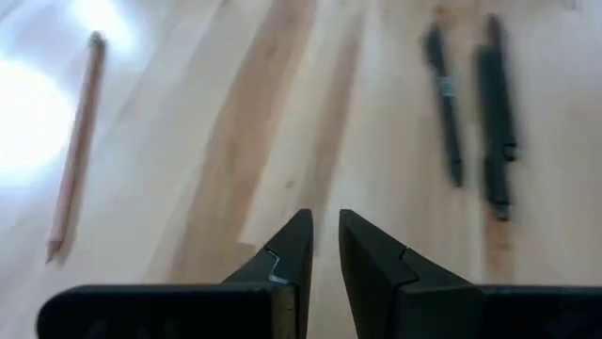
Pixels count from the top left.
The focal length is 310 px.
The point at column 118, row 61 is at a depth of 24 cm.
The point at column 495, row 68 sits 22 cm from the camera.
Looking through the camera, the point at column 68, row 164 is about 19 cm away.
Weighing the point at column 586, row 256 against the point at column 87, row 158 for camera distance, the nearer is the point at column 586, row 256.
